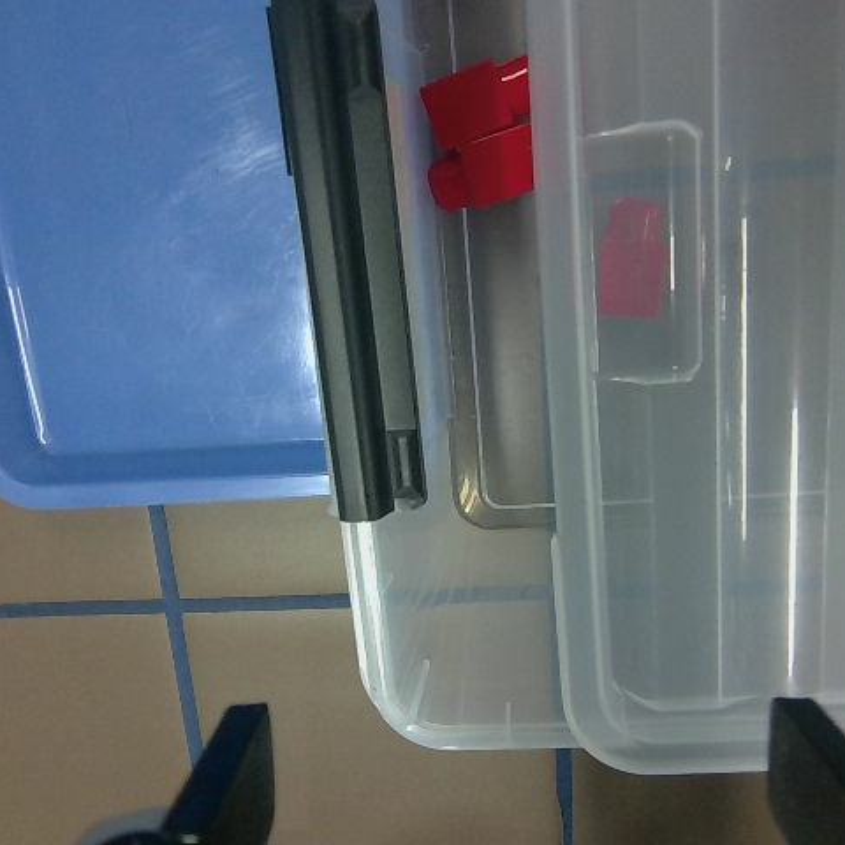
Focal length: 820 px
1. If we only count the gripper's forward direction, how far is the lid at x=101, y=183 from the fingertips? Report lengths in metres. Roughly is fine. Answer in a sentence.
The remaining forward travel before the fingers are even with the lid at x=101, y=183 is 0.30 metres.
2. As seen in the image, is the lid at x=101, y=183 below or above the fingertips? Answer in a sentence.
The lid at x=101, y=183 appears above the fingertips in the image.
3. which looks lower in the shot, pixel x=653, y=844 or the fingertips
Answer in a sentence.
Pixel x=653, y=844 is lower in the shot.
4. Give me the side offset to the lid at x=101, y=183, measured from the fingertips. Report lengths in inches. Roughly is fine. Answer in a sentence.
Laterally, the lid at x=101, y=183 lies away from the gripper tips by 8 inches left.
